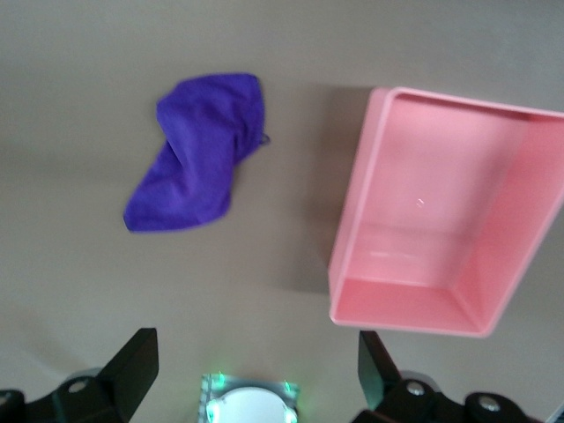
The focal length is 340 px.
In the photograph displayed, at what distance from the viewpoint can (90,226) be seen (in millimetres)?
523

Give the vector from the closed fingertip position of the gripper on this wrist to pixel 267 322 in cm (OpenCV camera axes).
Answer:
(-2.0, 13.9, 45.2)

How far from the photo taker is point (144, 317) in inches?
23.91

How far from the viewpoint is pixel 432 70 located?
43.0 centimetres

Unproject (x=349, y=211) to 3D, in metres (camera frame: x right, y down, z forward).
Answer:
(0.088, -0.002, 0.462)

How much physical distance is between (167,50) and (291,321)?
468 mm

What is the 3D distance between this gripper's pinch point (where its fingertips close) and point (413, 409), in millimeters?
84

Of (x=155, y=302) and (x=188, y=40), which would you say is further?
(x=155, y=302)

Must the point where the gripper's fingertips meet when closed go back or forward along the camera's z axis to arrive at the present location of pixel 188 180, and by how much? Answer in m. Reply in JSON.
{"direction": "forward", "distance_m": 0.299}

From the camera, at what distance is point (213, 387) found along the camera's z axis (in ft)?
2.274

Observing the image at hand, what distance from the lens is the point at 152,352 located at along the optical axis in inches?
5.75

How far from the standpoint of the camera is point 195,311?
602 millimetres

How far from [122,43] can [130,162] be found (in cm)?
15.3

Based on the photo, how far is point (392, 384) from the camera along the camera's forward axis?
4.39 inches

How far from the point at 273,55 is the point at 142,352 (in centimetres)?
38.3

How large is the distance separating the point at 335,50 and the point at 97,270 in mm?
495

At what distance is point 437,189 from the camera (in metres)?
0.499

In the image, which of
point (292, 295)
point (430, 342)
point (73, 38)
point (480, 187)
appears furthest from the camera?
point (430, 342)

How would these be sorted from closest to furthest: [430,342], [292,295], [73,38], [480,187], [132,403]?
[132,403] → [73,38] → [480,187] → [292,295] → [430,342]

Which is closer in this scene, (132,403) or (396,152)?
(132,403)

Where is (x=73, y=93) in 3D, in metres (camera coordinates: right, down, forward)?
(-0.272, -0.154, 0.437)

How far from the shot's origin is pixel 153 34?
1.340ft

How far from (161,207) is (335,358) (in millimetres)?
434

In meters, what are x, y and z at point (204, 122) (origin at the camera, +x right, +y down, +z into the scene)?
(-0.099, -0.112, 0.421)

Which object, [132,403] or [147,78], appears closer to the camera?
[132,403]

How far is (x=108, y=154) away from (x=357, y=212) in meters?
0.348

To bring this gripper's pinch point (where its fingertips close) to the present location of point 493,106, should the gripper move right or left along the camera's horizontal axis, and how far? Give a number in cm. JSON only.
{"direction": "right", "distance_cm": 22.6}
